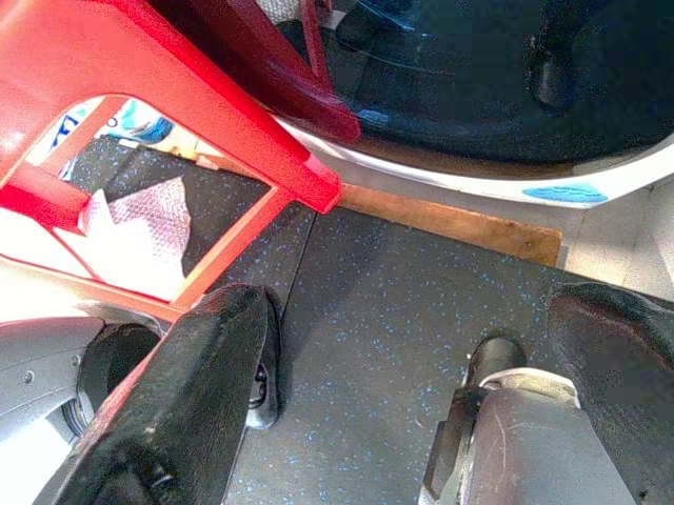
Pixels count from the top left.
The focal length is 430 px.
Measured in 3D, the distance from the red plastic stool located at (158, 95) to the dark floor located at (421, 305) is seventeen inches.
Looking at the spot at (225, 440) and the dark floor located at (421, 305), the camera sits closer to the spot at (225, 440).
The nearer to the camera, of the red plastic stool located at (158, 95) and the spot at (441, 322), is the red plastic stool located at (158, 95).
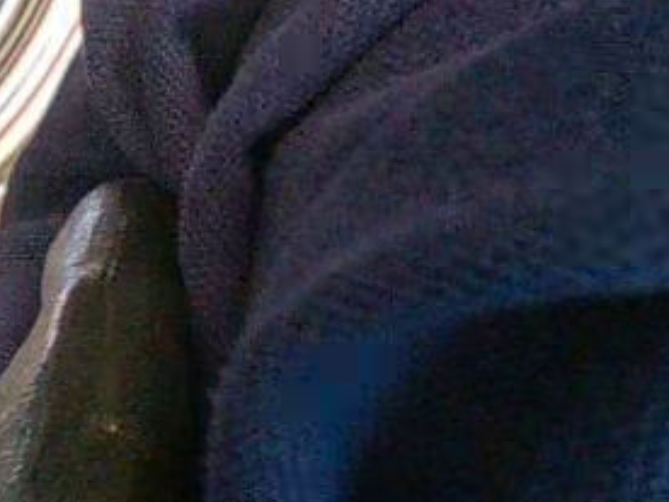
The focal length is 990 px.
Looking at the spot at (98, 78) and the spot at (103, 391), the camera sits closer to the spot at (103, 391).
